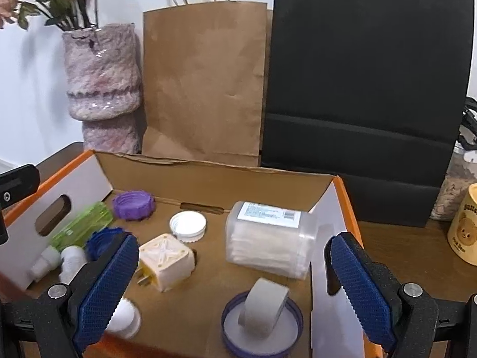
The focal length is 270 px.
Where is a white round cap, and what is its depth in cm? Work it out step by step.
Position in the image: (188, 226)
Edges: (170, 226), (206, 226)
Size in pixels = 206 - 170 = 36 px
Physical size ≈ 4.1 cm
Depth = focal length · physical size / size in pixels = 270 · 4.1 / 36 = 30.8 cm
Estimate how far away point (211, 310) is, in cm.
21.5
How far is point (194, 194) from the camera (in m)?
0.347
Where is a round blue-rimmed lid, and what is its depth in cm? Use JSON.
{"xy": [295, 311], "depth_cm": 20.9}
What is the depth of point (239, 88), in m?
0.360
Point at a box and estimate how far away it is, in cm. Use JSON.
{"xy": [178, 337], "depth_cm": 18.8}
